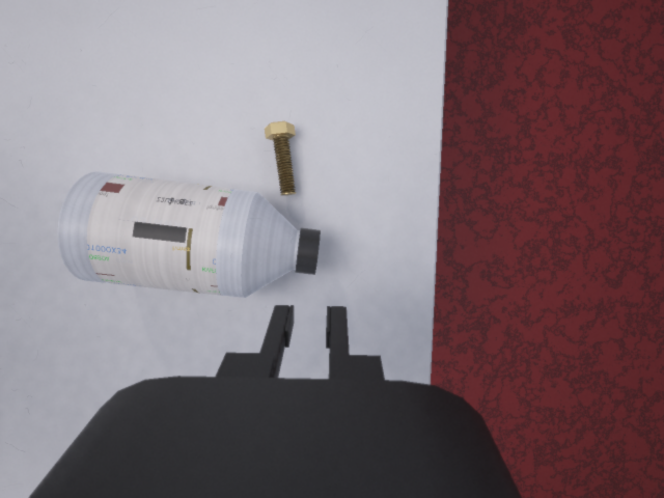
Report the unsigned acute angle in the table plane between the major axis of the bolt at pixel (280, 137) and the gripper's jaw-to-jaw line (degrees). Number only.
82
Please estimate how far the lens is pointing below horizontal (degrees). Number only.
85
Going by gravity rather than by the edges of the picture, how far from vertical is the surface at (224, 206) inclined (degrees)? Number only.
51
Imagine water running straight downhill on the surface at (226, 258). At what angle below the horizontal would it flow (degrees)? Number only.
12
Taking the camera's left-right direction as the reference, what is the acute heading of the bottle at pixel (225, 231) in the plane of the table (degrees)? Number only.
7
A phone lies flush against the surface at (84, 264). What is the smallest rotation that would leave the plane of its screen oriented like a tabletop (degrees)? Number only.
36
